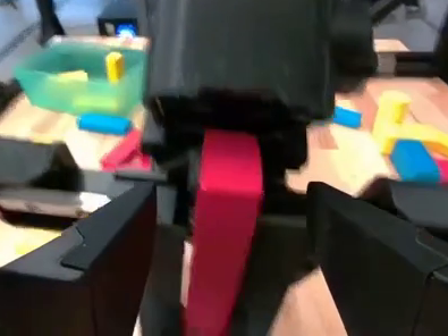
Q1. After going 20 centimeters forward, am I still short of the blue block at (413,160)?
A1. yes

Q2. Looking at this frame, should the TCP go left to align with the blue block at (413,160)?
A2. no

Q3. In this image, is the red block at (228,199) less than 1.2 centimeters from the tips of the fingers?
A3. no

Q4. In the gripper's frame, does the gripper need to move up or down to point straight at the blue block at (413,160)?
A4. down

